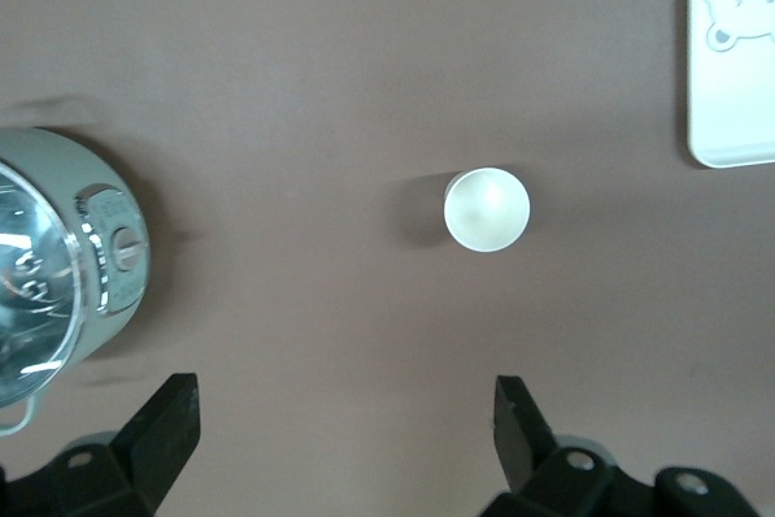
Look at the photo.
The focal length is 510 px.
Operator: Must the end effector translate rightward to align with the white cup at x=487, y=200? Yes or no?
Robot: yes
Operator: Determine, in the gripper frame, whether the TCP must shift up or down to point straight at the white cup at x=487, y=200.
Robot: up
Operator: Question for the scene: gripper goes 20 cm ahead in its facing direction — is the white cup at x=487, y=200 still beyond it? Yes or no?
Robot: yes
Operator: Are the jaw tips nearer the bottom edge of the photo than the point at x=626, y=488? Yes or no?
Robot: no
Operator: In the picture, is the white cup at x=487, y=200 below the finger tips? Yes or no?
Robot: no
